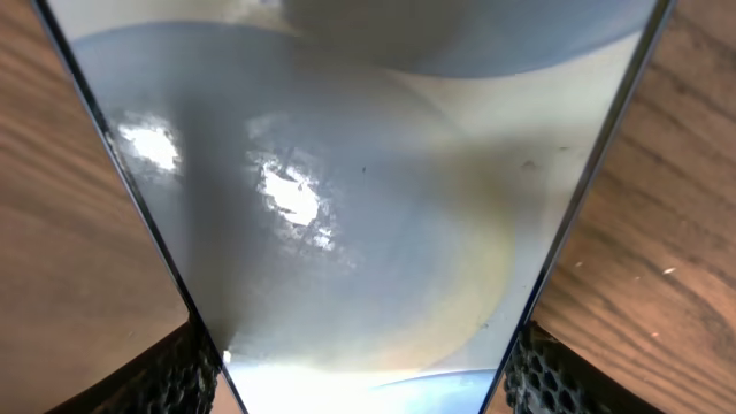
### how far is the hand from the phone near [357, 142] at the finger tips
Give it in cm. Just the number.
5.2

